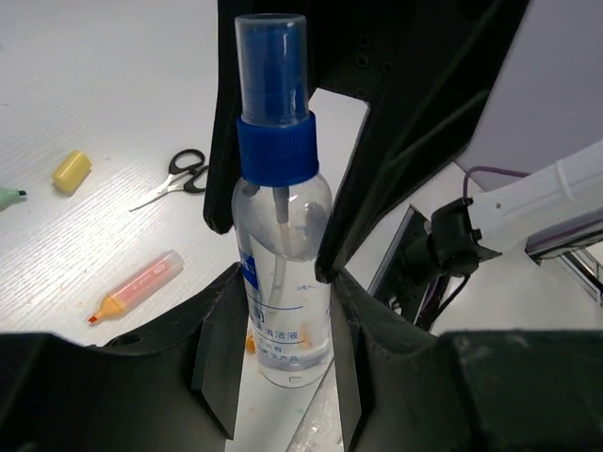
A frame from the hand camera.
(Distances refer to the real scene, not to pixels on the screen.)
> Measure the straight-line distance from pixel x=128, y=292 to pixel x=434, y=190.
Around 548 mm, point to point.
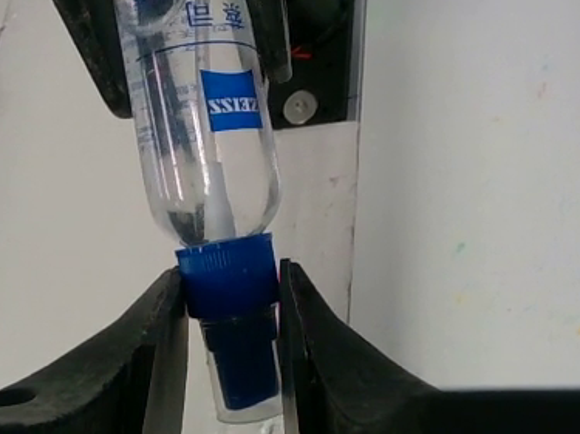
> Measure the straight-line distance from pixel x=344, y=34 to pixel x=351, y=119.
Around 77 mm, point to point.
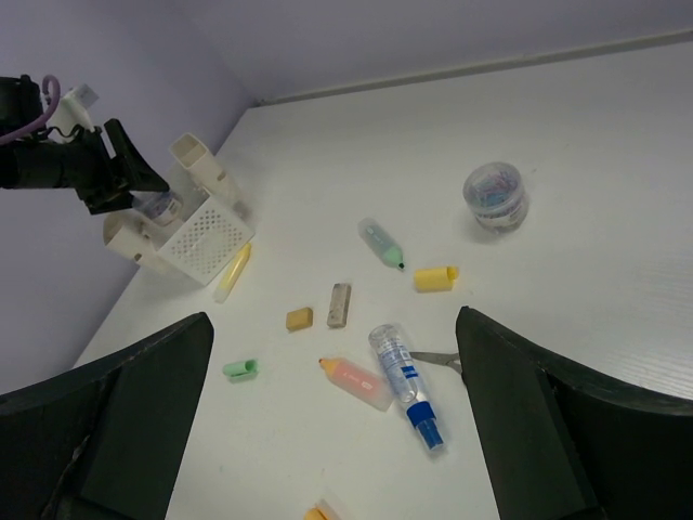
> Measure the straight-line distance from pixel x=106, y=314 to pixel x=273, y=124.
Around 501 mm, point to point.
